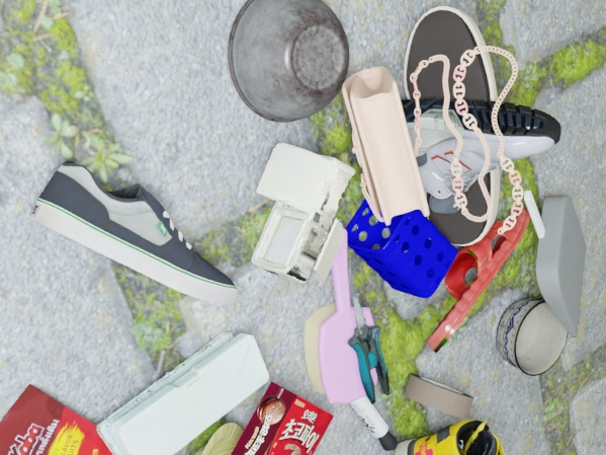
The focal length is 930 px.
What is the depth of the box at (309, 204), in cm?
100.4
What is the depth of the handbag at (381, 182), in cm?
102.4
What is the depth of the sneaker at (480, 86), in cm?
117.9
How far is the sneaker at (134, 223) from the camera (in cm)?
95.3
